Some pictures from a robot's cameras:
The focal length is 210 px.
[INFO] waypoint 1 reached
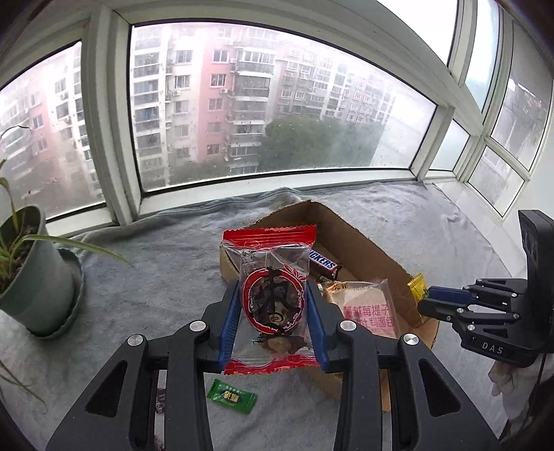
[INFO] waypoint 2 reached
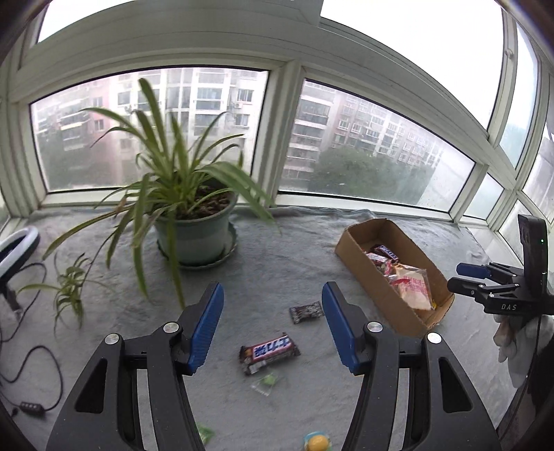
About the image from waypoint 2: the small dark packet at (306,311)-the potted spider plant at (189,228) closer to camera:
potted spider plant
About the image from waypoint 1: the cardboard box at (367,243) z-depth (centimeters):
27.5
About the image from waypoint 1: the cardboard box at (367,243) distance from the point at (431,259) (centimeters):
23.3
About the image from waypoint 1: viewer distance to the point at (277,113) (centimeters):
33.7
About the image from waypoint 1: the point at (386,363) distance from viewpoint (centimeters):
6.1
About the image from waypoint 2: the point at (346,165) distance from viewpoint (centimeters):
51.4
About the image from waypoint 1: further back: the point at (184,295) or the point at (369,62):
point at (369,62)
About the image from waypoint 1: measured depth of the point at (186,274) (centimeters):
26.0
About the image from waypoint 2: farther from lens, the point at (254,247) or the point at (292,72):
point at (254,247)
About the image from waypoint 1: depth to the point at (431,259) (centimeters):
36.3
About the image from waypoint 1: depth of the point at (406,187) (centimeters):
58.5
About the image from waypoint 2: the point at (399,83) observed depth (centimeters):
30.7
